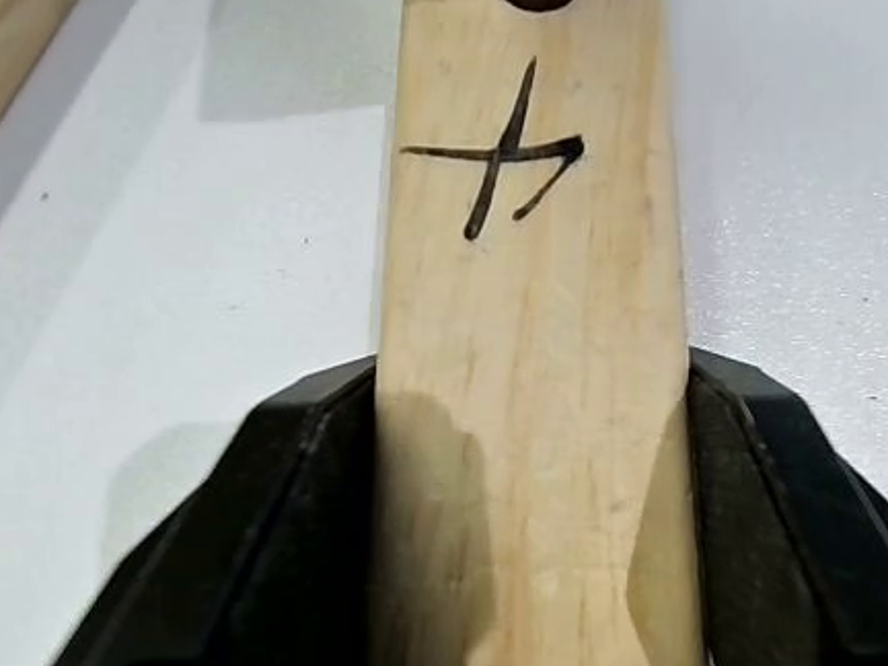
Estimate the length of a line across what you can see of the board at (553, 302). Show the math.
Real size ~ 4.4 cm
Endpoints: (383, 302), (681, 302)
Apparent size = 681 - 383 = 298 px
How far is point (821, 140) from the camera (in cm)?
12.2
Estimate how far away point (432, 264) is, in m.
0.093
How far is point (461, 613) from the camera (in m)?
0.079
